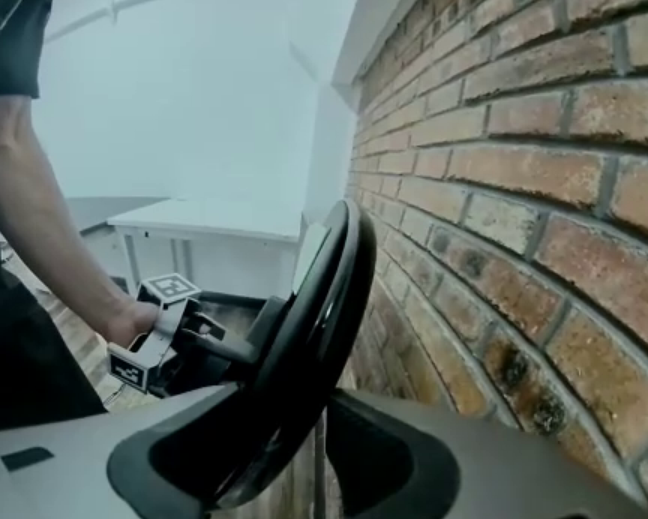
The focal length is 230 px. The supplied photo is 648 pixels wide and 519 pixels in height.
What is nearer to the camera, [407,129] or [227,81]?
[407,129]

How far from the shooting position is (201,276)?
1364 millimetres

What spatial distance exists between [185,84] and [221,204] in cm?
74.1

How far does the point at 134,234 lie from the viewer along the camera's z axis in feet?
2.317

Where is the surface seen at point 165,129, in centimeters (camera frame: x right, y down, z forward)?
(-86.3, -77.2, 101.1)

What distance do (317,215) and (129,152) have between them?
1222mm

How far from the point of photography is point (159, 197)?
112.9 cm

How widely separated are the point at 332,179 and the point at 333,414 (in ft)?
3.674

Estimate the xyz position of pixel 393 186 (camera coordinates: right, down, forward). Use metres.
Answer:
(0.165, -0.170, 0.527)

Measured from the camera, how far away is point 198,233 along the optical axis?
72.8 cm

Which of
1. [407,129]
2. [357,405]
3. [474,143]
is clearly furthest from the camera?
[407,129]

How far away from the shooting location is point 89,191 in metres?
1.042

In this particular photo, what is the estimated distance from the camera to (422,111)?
409 millimetres

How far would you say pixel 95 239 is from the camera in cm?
59.4

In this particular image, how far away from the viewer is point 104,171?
3.352 ft

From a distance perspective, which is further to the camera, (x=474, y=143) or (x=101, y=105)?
(x=101, y=105)

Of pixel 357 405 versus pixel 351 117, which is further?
pixel 351 117

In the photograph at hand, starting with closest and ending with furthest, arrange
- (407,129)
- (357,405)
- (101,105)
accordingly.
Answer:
(357,405) → (407,129) → (101,105)

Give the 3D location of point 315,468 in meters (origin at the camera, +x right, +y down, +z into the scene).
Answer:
(0.003, 0.764, 0.643)

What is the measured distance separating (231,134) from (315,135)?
44.9cm

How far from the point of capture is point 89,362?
87.5 cm

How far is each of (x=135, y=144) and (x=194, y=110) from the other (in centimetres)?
43.8

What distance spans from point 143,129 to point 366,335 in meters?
1.567
